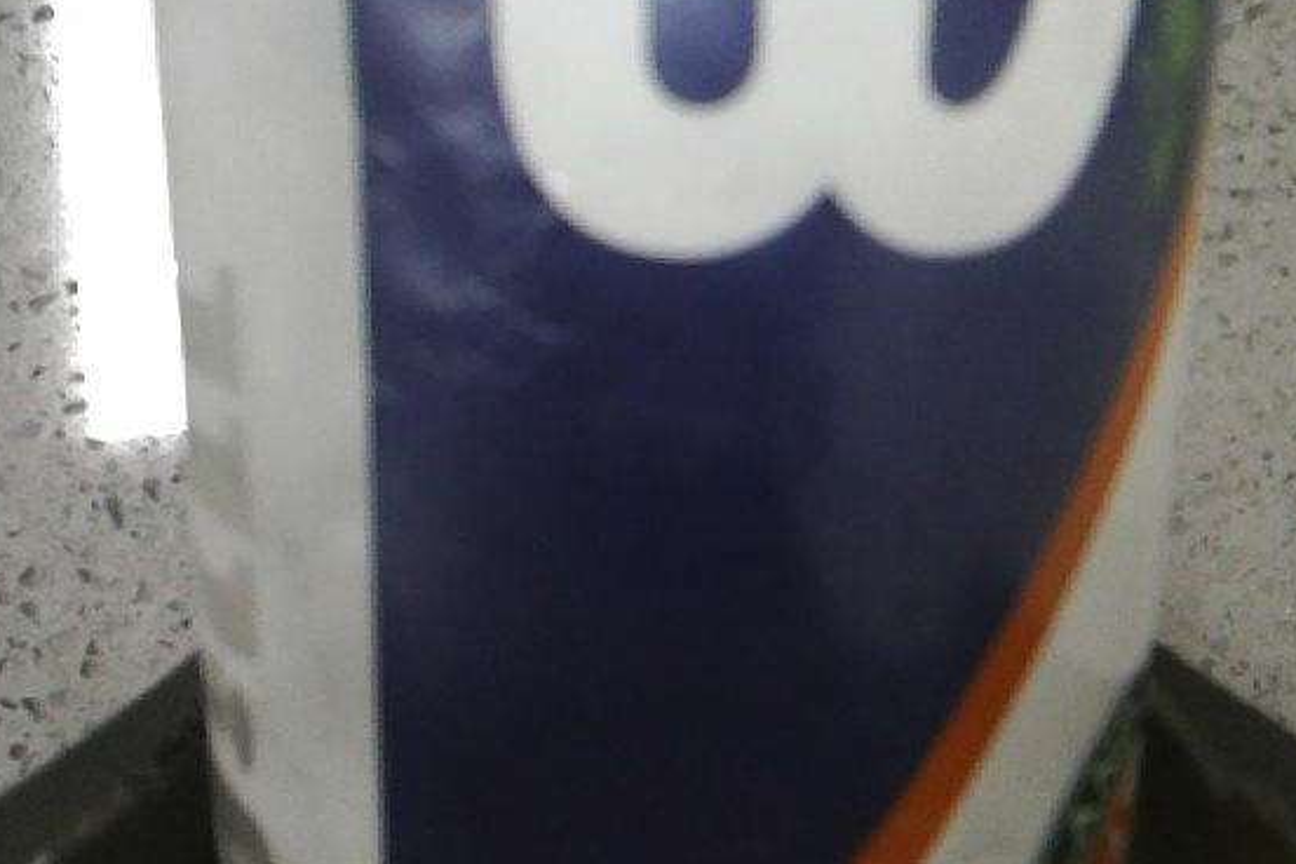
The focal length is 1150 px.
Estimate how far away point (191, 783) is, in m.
0.086
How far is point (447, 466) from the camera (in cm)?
6.2
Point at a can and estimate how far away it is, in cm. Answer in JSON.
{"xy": [684, 200], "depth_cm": 6.0}
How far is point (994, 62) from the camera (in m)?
0.062
